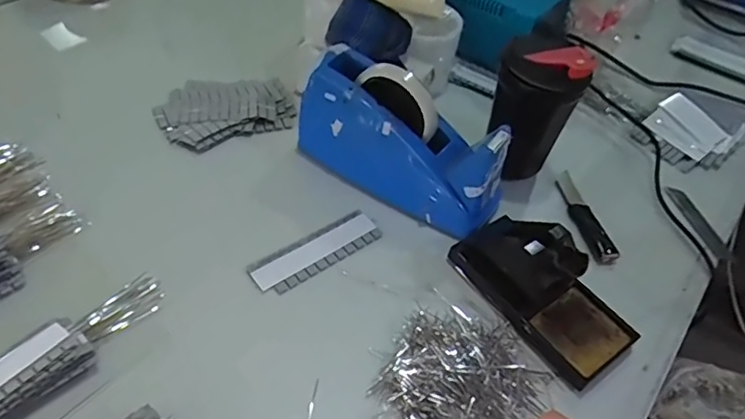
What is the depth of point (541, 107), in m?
0.519
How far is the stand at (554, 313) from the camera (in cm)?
47.1
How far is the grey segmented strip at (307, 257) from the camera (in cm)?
51.4
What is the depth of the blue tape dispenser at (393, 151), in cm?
54.4
